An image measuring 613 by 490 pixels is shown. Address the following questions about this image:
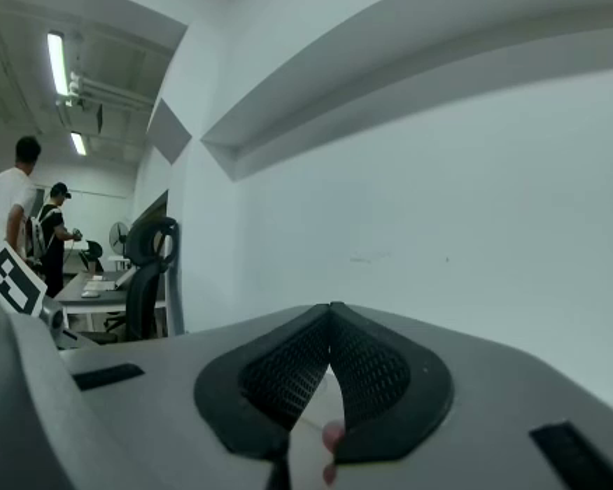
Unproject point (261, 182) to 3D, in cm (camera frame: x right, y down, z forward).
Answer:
(-15.7, -20.7, 69.1)

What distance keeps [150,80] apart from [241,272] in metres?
3.032

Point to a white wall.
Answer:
[550,206]

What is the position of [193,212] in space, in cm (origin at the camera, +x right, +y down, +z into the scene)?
(-41.1, -10.7, 72.6)

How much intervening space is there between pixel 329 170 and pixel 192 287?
2.047 ft

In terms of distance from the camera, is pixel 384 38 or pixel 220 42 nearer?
pixel 384 38

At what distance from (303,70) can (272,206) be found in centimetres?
39.5

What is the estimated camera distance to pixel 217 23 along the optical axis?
2.176 ft

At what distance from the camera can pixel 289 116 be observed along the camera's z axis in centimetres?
58.6

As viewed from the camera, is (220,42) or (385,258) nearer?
(385,258)

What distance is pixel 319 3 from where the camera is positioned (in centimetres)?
27.7

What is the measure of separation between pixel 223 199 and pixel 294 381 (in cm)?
81.1

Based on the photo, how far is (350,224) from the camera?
17.84 inches

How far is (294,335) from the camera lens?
0.090 metres

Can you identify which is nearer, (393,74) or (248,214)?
(393,74)

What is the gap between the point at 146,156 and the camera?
9.420ft

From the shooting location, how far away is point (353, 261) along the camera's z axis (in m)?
0.452

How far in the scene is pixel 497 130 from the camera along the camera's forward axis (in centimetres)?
23.3
